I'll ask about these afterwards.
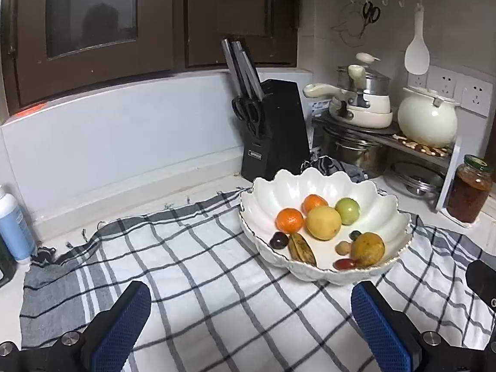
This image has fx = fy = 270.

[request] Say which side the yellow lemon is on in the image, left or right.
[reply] Right.
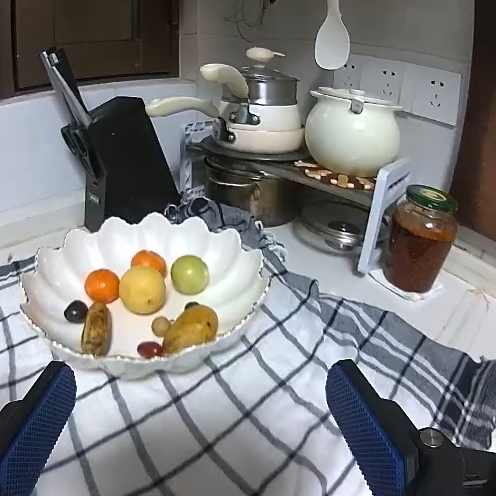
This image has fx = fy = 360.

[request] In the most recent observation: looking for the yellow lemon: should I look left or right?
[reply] Left.
